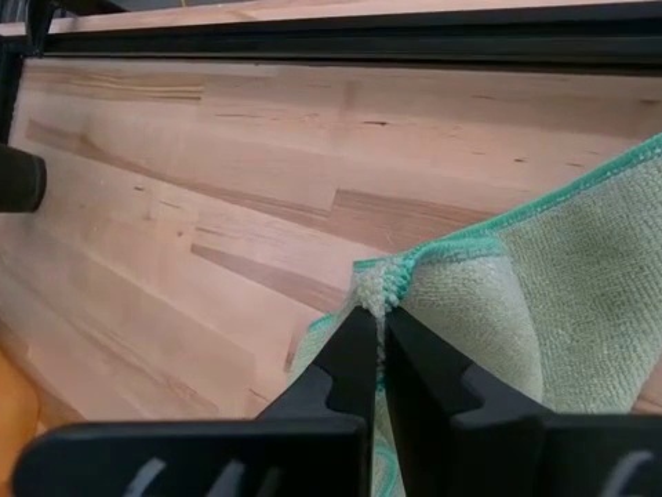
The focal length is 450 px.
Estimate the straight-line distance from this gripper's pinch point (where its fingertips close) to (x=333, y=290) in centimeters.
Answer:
15.1

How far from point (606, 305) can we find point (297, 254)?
0.18 metres

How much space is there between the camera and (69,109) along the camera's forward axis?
0.48m

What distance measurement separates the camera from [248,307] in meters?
0.30

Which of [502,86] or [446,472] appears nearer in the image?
[446,472]

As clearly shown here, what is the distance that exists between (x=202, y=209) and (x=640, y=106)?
274 mm

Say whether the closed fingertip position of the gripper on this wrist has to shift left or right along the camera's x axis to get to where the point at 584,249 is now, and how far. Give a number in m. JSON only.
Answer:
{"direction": "right", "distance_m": 0.068}

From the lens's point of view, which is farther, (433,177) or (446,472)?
(433,177)

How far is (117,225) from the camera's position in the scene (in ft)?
1.32

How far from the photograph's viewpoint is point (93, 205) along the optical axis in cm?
43.5

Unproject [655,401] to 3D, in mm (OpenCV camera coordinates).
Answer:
(125, 59, 168)

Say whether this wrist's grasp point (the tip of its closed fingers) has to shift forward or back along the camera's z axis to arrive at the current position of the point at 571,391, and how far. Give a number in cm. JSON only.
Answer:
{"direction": "forward", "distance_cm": 3.8}

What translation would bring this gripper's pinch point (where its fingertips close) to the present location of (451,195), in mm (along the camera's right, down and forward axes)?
(48, -46, 114)

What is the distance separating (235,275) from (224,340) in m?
0.04

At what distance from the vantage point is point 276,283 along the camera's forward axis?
28.6 centimetres

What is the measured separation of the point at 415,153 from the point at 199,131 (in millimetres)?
187

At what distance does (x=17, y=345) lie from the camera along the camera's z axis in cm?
50.7

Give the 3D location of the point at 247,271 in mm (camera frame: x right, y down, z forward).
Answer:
(-56, 15, 302)

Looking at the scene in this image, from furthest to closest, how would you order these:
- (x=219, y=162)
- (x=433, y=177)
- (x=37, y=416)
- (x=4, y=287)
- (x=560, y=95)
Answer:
(x=4, y=287) → (x=37, y=416) → (x=219, y=162) → (x=433, y=177) → (x=560, y=95)

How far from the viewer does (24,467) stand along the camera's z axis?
0.04 meters

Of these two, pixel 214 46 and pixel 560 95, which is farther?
pixel 214 46

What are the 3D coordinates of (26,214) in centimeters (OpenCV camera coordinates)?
(-35.5, -3.9, 52.4)

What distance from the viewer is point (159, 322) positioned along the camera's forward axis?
35.5cm

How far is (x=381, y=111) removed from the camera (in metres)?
0.25

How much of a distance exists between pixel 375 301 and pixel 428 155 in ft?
0.47

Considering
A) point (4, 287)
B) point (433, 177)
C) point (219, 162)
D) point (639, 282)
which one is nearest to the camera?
point (639, 282)

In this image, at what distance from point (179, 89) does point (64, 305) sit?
251mm
